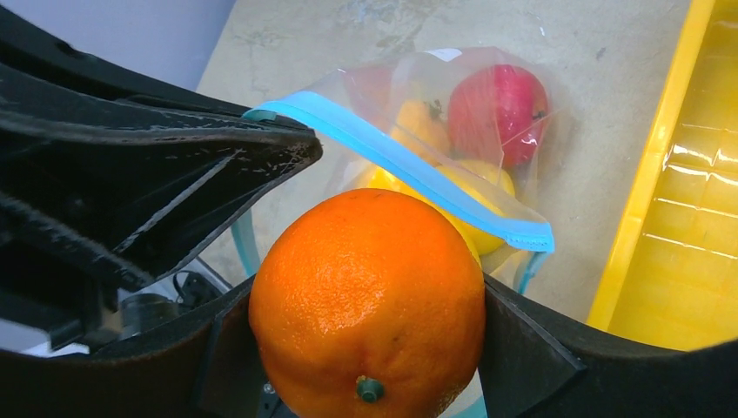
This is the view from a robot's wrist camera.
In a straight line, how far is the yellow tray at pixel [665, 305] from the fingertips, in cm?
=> 23.9 cm
